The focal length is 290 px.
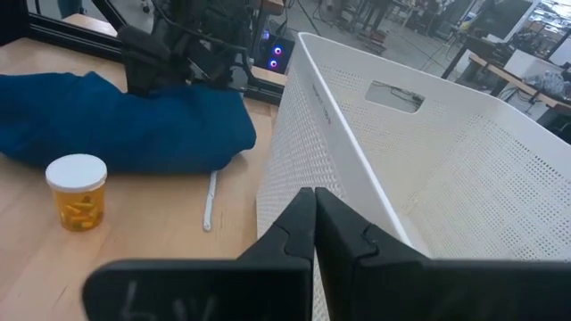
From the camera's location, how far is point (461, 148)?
16.15 inches

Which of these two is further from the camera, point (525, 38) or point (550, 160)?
point (525, 38)

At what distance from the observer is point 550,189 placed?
308 mm

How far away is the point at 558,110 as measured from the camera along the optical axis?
8.754 feet

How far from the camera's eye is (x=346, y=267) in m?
0.07

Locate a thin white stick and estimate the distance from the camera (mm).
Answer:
(210, 201), 371 mm

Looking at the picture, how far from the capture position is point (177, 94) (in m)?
0.39

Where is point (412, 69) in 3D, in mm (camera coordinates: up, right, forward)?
(107, 148, 338)

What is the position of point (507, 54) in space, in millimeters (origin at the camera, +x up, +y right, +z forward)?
(1215, 2514, 3260)

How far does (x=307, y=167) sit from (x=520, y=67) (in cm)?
383.9

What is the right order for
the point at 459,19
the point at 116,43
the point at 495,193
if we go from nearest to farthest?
1. the point at 495,193
2. the point at 116,43
3. the point at 459,19

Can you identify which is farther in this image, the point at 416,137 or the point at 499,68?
the point at 499,68

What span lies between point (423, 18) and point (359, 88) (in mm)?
4881

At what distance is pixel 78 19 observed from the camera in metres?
0.62

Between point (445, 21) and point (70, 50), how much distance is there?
4.90 metres

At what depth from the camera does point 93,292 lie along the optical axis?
0.03 m

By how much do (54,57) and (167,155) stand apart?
32.3 cm

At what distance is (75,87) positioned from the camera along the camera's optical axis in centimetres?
33.6
